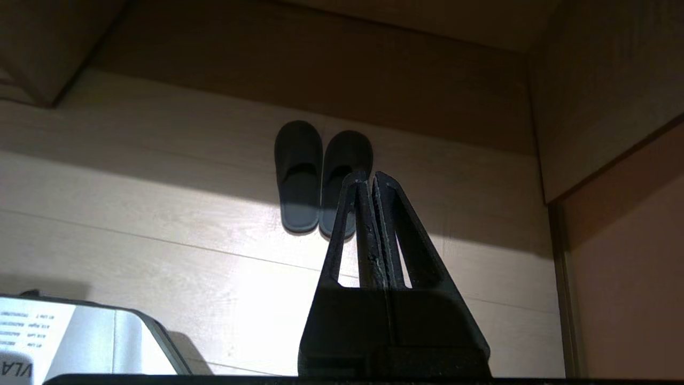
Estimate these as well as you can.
I'd like the distance from the camera to pixel <35, 39>. -> Around 70.7 centimetres.
How far off is pixel <115, 123> from whoever took this picture? -> Around 79.2 centimetres.
whats closer to the camera pixel <471, 291> or pixel <184, 101> -> Pixel <471, 291>.
Distance of pixel <184, 101> relative to pixel <229, 183>? -> Around 26.0 centimetres.
